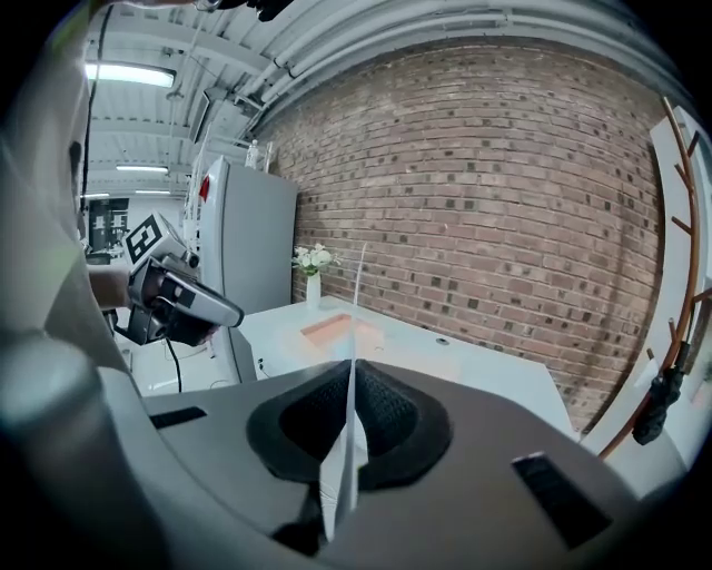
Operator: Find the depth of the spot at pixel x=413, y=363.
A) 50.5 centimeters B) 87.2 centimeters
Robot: A) 50.5 centimeters
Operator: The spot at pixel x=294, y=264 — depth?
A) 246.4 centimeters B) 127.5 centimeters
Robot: B) 127.5 centimeters
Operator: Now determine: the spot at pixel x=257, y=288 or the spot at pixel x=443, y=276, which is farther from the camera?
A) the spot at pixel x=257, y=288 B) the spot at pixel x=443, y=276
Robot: A) the spot at pixel x=257, y=288
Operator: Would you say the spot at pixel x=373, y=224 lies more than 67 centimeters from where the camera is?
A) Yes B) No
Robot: A) Yes
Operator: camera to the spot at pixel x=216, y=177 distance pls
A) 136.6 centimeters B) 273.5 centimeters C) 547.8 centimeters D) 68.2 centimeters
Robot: D) 68.2 centimeters
